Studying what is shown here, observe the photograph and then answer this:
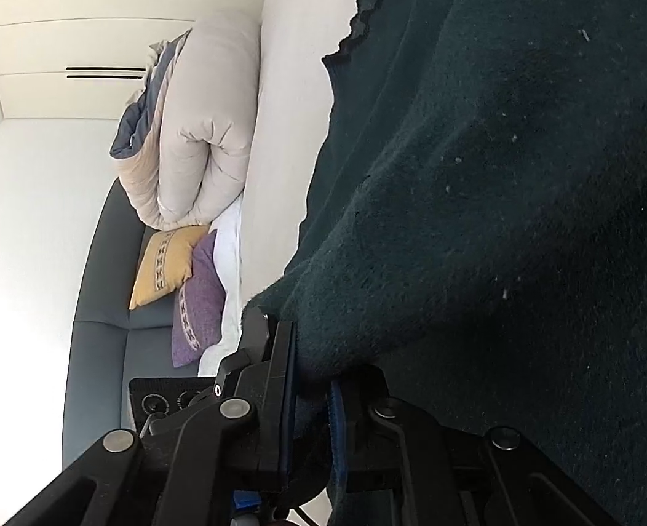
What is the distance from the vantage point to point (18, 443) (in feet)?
4.092

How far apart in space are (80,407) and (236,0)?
2.509m

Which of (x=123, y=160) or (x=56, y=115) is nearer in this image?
(x=123, y=160)

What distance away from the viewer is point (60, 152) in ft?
7.411

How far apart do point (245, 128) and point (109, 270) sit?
122.1cm

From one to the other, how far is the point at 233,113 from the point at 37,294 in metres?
1.544

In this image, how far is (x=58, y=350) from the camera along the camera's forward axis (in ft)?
5.186

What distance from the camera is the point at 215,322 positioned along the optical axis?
57.51 inches

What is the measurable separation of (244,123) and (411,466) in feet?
4.095

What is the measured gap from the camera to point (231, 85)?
45.23 inches

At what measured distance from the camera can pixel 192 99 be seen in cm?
110.7

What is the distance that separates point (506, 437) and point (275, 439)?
50 millimetres

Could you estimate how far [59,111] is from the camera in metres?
2.385

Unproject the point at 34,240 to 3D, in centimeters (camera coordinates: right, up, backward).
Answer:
(-174.3, 10.8, -183.6)

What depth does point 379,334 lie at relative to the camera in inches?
3.92

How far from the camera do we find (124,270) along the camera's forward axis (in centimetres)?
188.0

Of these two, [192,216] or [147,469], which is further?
[192,216]

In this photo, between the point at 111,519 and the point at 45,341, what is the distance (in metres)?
2.105

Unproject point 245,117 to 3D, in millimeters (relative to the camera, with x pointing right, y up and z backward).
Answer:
(-255, 474, -1171)

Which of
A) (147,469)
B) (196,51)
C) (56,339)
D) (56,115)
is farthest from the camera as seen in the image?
(56,115)

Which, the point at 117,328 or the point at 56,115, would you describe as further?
the point at 56,115

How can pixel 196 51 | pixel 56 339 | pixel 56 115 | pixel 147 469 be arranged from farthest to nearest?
pixel 56 115 → pixel 56 339 → pixel 196 51 → pixel 147 469

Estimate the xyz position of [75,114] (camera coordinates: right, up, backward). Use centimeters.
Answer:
(-200.1, 117.2, -246.2)
